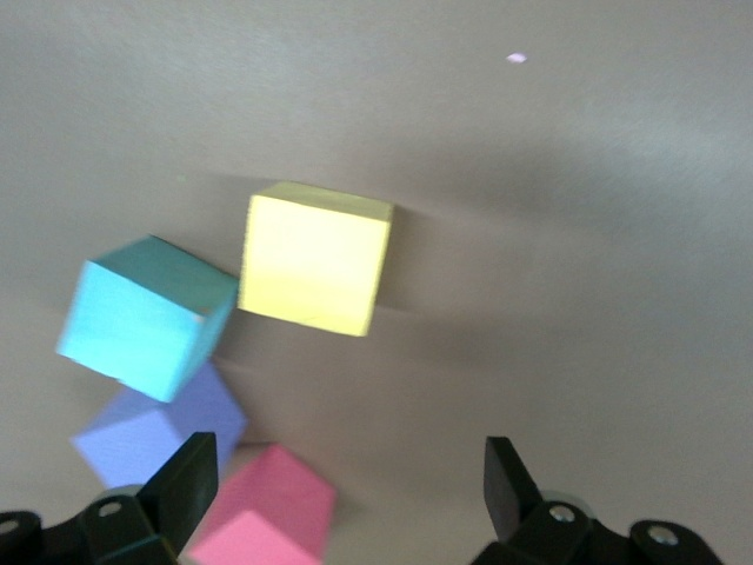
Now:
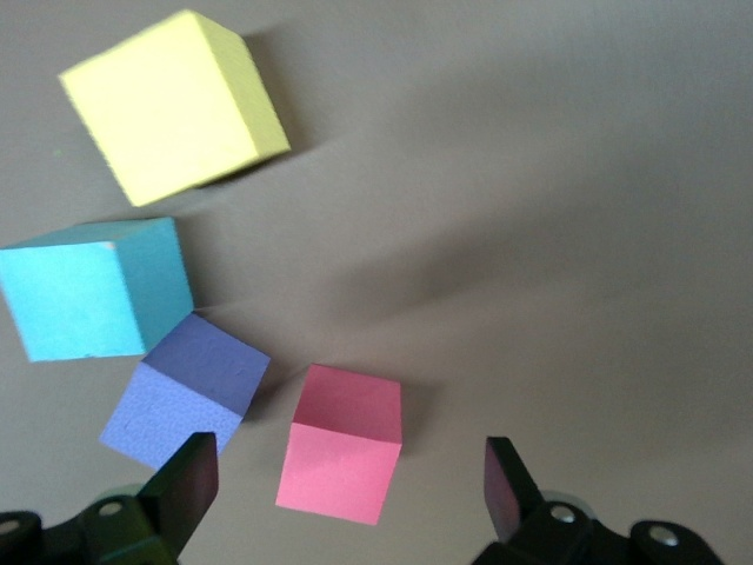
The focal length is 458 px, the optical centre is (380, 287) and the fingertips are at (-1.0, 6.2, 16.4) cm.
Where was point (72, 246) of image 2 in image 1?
[165, 301]
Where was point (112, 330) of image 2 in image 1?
[151, 373]
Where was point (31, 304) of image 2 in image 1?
[94, 315]
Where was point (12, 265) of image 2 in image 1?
[101, 283]
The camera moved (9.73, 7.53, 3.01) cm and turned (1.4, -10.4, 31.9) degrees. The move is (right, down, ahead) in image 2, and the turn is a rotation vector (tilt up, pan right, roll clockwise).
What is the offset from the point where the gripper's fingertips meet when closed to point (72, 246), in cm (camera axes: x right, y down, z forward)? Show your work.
In image 1: (165, 301)
Lens distortion: small
Corrected for the turn = (165, 301) rotated by (-1.4, 10.4, -31.9) degrees = (295, 394)
Disparity in x = 295 - 72 = 223 px
Pixels from centre = 295 - 380 = -85 px
Depth = (focal length * move right - pixels from centre * move ahead) / disparity = (458 * 9.73 - (-85) * 3.01) / 223 = (4456.34 - (-255.85)) / 223 = 4712.19 / 223 = 21.1 cm
Right of the camera = (x - centre x) * depth / focal length = (72 - 380) * 21.1 / 458 = -14.2 cm
Down from the camera = (y - centre y) * depth / focal length = (246 - 287) * 21.1 / 458 = -1.9 cm
From the fingertips = (right, down, depth) - fingertips = (-14.2, -1.9, 21.1) - (-1.0, 6.2, 16.4) = (-13.2, -8.1, 4.7) cm
Between the fingers? no
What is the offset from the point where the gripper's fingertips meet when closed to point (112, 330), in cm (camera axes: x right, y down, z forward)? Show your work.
In image 1: (151, 373)
Lens distortion: small
Corrected for the turn = (151, 373) rotated by (-1.4, 10.4, -31.9) degrees = (319, 460)
Disparity in x = 319 - 112 = 207 px
Pixels from centre = 319 - 380 = -61 px
Depth = (focal length * move right - pixels from centre * move ahead) / disparity = (458 * 9.73 - (-61) * 3.01) / 207 = (4456.34 - (-183.61)) / 207 = 4639.95 / 207 = 22.4 cm
Right of the camera: about -13.3 cm
Down from the camera: about 2.1 cm
From the fingertips = (right, down, depth) - fingertips = (-13.3, 2.1, 22.4) - (-1.0, 6.2, 16.4) = (-12.3, -4.1, 6.0) cm
Between the fingers? no
